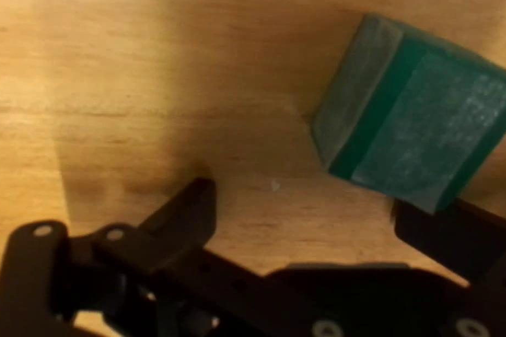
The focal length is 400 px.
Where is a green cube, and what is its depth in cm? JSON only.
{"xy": [425, 124], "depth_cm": 9.7}
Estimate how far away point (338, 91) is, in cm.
11.4
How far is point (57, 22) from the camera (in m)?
0.113
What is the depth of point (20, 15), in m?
0.112
